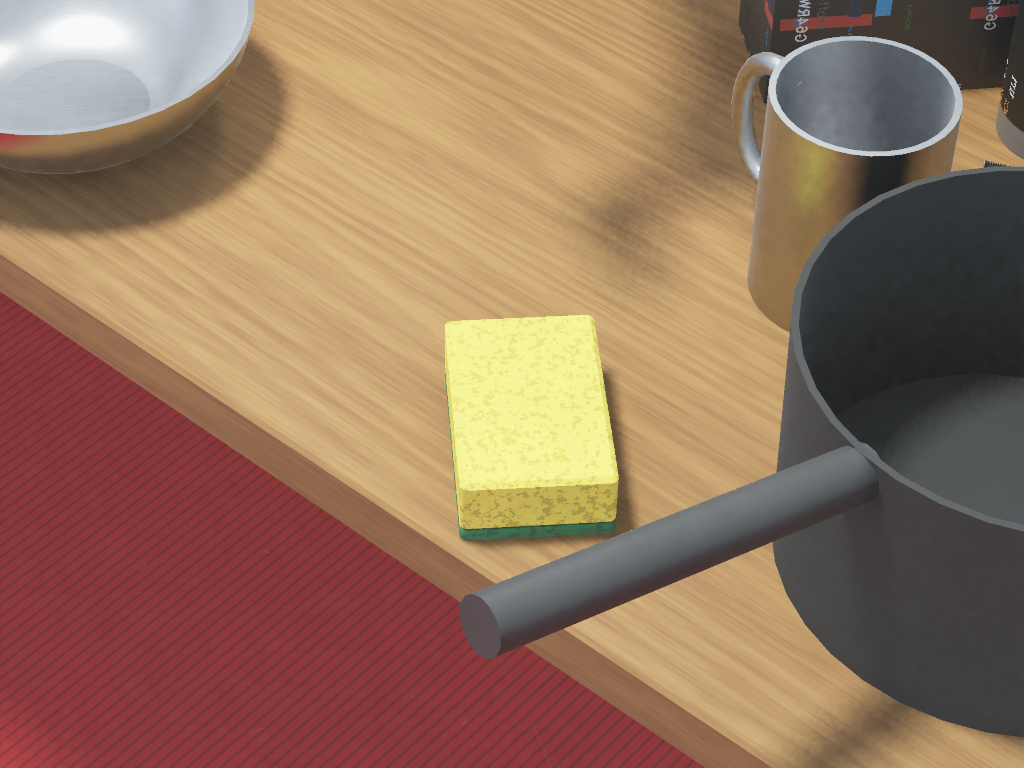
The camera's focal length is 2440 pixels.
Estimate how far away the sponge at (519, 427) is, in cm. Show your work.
Actual size ~ 6.5 cm
Edges: (450, 434), (609, 419)
Apparent size = sqrt((609 - 450)**2 + (434 - 419)**2) = 160 px
Depth = focal length * actual size / apparent size = 2440 * 6.5 / 160 = 99.1 cm
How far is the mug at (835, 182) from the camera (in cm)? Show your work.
Actual size ~ 8.2 cm
Edges: (757, 190), (950, 171)
Apparent size = sqrt((950 - 757)**2 + (190 - 171)**2) = 194 px
Depth = focal length * actual size / apparent size = 2440 * 8.2 / 194 = 103.1 cm
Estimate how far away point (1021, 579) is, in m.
0.854
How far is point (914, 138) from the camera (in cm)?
106.7
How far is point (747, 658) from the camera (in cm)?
94.2
